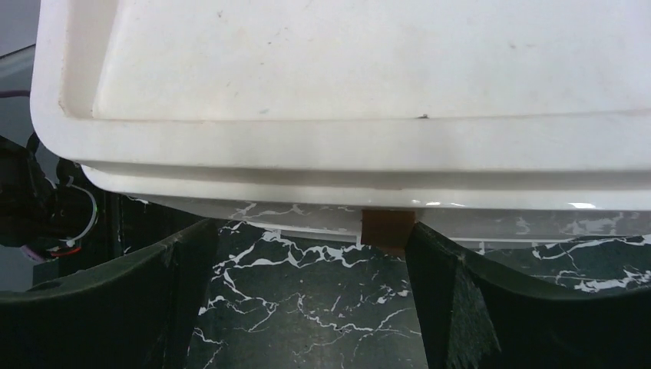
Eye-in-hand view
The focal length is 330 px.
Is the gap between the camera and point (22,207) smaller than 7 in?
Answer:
no
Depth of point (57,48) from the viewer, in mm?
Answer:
126 mm
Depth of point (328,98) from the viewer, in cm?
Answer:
11.2 cm
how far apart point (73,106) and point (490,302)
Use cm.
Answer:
15.6 cm
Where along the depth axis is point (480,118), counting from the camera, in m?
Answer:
0.091 m
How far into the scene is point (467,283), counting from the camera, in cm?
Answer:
8.5 cm
